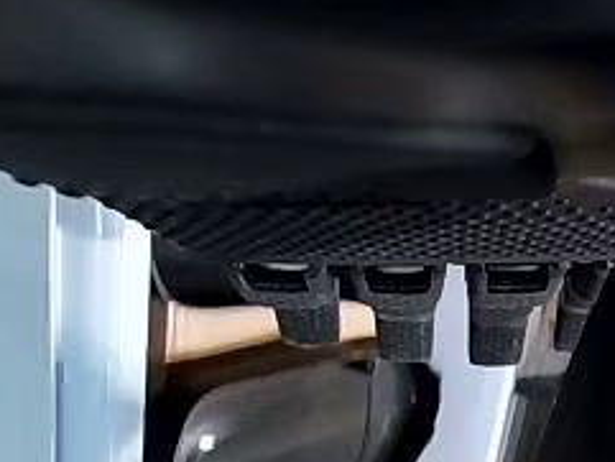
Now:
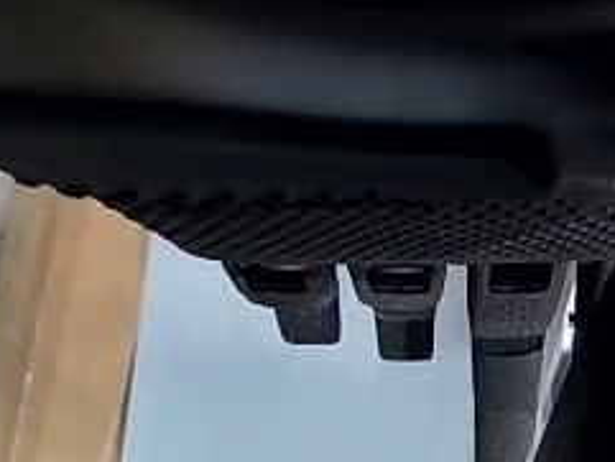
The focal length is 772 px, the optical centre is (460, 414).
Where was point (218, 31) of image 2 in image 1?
on the gripper
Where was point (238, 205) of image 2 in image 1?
on the gripper
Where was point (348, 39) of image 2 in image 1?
on the gripper
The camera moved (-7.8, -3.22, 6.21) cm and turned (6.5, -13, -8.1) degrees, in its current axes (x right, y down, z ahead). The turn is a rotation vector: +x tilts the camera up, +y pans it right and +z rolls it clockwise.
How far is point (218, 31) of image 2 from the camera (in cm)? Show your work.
Same point in image 1: it moves with the camera, so can't triangulate
Estimated depth ≈ 5.3 cm
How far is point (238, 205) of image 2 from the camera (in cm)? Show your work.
Same point in image 1: it moves with the camera, so can't triangulate
Estimated depth ≈ 7.5 cm
